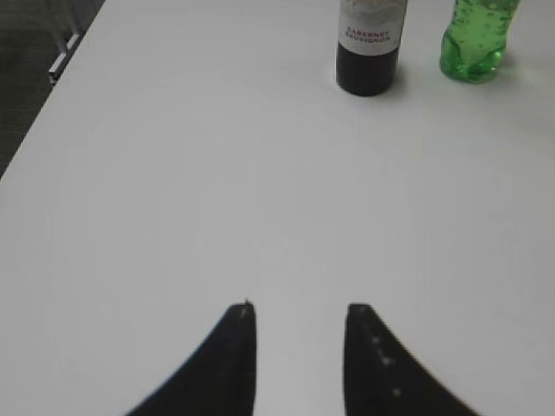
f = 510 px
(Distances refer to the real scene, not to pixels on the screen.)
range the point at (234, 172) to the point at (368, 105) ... 163 mm.
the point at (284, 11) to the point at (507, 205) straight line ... 383 mm.
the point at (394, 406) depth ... 77 mm.
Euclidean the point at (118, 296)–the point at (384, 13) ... 343 mm.
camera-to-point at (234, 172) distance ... 484 mm.
